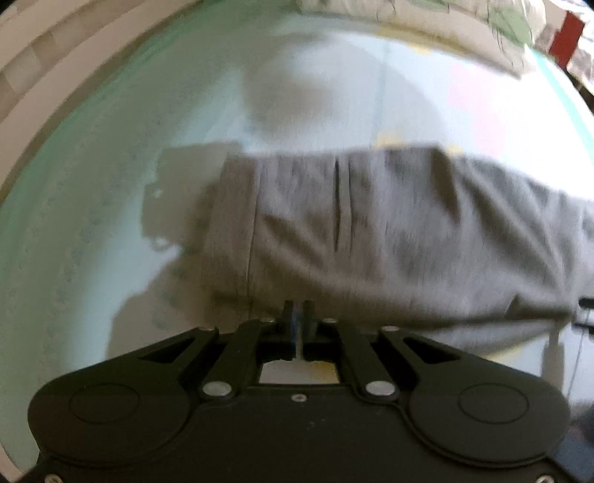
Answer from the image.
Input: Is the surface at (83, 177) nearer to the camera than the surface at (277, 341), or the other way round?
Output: the surface at (277, 341)
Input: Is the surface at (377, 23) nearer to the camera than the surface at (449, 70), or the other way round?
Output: the surface at (449, 70)
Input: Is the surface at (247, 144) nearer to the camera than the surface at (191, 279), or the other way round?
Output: the surface at (191, 279)
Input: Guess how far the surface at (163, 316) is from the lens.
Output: 0.202 metres
